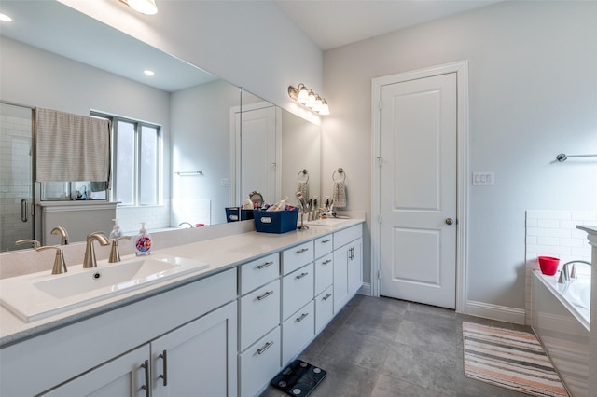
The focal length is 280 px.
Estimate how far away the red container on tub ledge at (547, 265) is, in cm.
220.9
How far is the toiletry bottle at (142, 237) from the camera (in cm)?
133.6
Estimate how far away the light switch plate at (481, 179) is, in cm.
253.1
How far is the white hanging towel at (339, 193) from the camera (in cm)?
311.9
